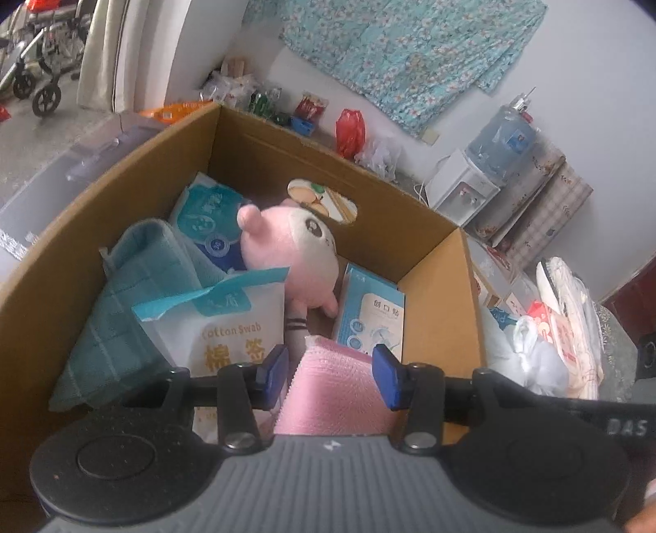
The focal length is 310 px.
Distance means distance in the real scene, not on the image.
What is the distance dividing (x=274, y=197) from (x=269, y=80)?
59.92 inches

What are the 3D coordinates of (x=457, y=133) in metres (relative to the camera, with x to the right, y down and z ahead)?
(0.731, -0.840, 1.513)

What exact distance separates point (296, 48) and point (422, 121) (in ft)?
2.636

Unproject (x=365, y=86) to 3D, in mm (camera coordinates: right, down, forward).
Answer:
(186, -1040, 1408)

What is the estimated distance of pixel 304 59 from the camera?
4.345 ft

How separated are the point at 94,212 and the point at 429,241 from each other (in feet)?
1.030

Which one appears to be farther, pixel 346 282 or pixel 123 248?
pixel 346 282

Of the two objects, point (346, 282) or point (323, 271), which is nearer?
point (323, 271)

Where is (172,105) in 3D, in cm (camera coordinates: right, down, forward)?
(-66.6, -73.2, 100.8)

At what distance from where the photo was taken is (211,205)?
10.15 inches

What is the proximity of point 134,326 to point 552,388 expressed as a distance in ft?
1.265

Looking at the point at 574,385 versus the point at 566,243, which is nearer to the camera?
the point at 574,385

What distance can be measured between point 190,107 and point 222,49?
467 millimetres

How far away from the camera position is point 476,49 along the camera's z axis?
1129 mm

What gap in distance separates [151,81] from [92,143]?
934 mm

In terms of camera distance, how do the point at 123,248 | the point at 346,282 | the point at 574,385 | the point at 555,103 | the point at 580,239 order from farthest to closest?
the point at 580,239
the point at 555,103
the point at 574,385
the point at 346,282
the point at 123,248

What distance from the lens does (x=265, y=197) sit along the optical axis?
1.055ft

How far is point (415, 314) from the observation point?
31.1cm

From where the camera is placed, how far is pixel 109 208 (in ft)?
0.498

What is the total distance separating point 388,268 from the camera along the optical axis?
1.190 ft

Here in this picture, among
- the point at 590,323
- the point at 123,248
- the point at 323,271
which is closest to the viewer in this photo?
the point at 123,248

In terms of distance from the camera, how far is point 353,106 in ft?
4.949

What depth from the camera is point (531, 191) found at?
148.5 centimetres
